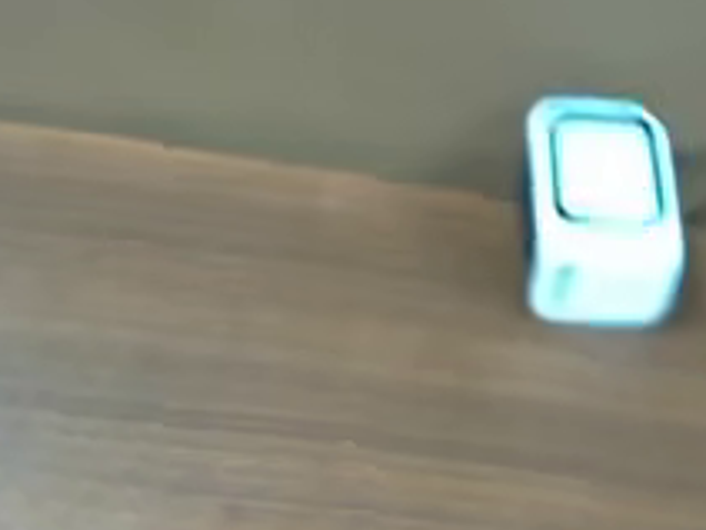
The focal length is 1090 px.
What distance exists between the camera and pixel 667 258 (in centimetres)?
64.9

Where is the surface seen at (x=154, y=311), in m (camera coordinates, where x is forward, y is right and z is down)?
(0.659, -0.120, 0.029)

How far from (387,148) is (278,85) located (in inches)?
3.52

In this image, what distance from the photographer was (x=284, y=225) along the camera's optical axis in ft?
2.372

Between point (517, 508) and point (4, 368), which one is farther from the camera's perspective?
point (4, 368)

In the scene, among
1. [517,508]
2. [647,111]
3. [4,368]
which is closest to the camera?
[517,508]

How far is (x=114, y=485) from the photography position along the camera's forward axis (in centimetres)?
56.8

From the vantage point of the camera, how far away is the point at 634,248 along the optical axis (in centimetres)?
64.7

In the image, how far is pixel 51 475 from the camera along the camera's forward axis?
0.570m

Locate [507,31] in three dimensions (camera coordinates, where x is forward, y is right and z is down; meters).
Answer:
(0.693, 0.099, -0.148)

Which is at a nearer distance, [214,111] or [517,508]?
[517,508]

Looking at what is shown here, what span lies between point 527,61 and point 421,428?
25.5cm

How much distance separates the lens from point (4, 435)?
586 mm

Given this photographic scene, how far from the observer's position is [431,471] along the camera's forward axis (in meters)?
0.592

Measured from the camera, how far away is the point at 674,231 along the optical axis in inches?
25.81

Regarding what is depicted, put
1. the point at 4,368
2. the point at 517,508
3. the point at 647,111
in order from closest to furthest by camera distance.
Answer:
the point at 517,508
the point at 4,368
the point at 647,111

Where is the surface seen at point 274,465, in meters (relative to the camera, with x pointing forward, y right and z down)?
(0.586, -0.042, 0.109)

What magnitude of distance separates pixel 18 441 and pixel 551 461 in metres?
0.293

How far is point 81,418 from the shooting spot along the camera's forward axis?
597 millimetres

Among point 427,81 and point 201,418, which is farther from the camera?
point 427,81

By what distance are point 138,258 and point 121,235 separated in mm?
25

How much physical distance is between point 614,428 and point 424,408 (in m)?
0.112

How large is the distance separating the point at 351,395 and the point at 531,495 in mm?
117
